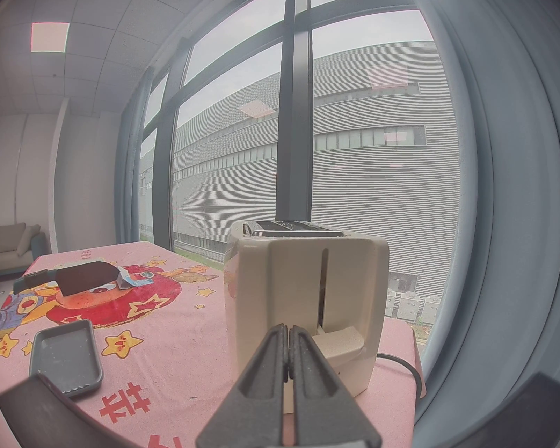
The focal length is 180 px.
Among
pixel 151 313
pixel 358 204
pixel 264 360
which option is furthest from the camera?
pixel 358 204

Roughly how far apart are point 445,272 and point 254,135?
3.187ft

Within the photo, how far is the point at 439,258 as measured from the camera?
0.437m

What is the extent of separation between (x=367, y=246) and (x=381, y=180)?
0.537 m

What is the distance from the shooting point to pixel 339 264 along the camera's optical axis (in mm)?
110

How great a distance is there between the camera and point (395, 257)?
1.734 feet

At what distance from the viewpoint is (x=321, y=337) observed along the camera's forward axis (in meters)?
0.106

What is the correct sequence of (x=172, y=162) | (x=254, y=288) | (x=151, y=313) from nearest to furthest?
(x=254, y=288)
(x=151, y=313)
(x=172, y=162)

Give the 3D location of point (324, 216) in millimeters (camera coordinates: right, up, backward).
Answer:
(167, 31, -677)

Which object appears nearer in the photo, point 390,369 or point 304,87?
point 390,369

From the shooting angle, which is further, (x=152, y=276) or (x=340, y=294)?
(x=152, y=276)

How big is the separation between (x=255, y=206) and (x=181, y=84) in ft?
5.810

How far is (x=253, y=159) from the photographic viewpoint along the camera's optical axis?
862 millimetres

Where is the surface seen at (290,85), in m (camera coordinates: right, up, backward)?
(0.038, 0.576, -0.647)

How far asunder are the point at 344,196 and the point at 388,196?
0.501ft

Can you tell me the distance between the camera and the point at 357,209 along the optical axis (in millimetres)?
599

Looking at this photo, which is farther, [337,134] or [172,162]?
[172,162]

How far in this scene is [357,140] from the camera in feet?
1.908

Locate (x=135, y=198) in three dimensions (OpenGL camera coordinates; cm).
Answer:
(-174.1, 32.5, -184.8)

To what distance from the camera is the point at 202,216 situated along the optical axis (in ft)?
3.816

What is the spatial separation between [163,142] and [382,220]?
75.84 inches

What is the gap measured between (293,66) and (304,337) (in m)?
0.919

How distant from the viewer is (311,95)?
68.3 centimetres
